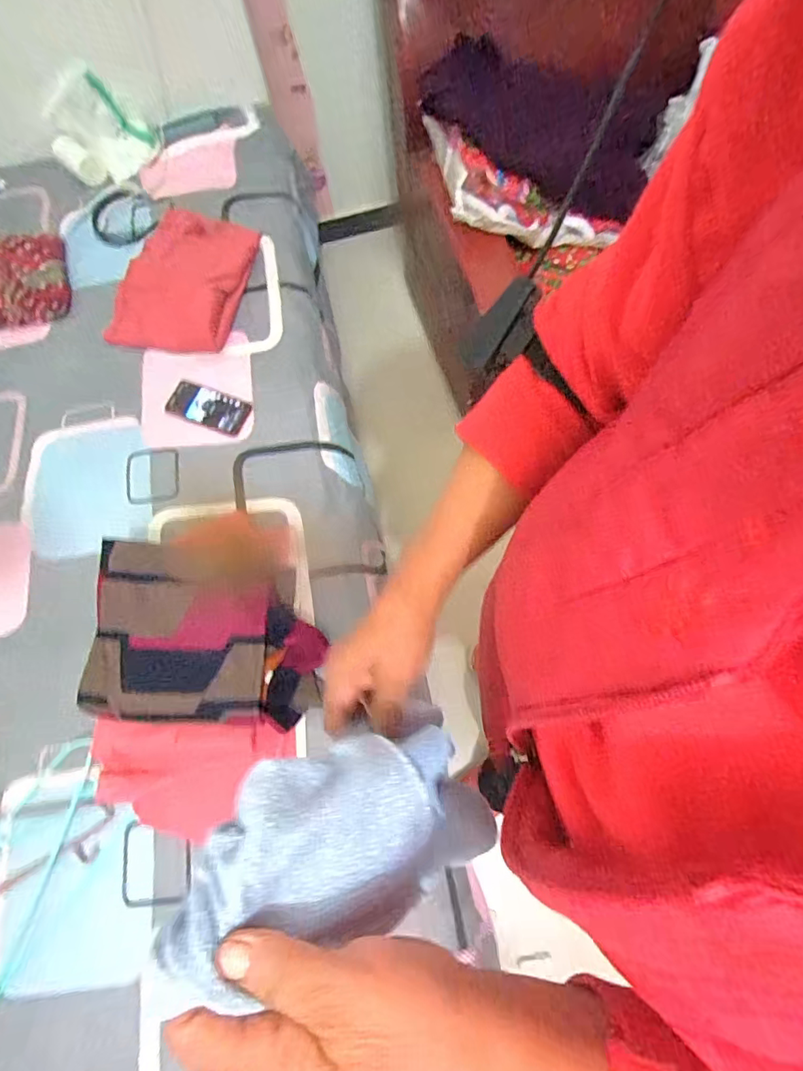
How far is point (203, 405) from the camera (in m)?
0.967
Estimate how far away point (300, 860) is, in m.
0.233
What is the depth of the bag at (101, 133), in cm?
116.2
